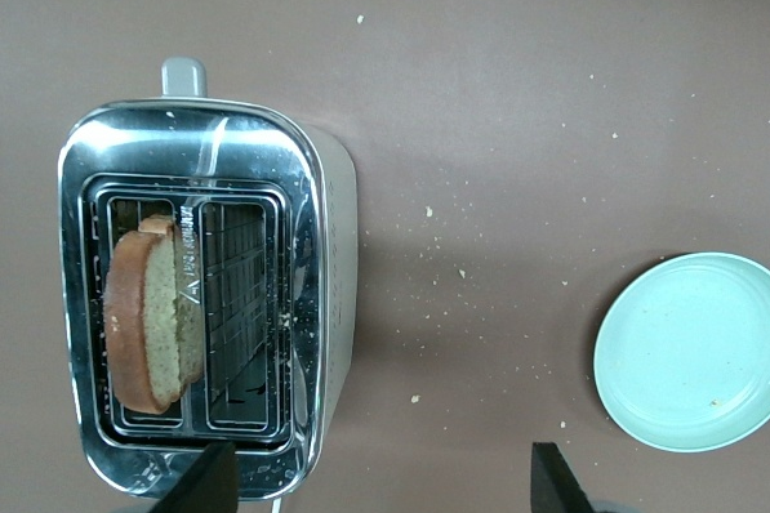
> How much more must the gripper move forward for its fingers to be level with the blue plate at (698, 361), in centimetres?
32.1 centimetres
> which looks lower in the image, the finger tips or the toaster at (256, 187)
the finger tips
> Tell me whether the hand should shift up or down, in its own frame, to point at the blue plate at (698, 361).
down
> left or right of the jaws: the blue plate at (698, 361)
right
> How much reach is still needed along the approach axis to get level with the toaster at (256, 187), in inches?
4.8 inches
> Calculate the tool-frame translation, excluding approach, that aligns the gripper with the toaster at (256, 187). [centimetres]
left by 7.9 centimetres; up by 9.5 centimetres
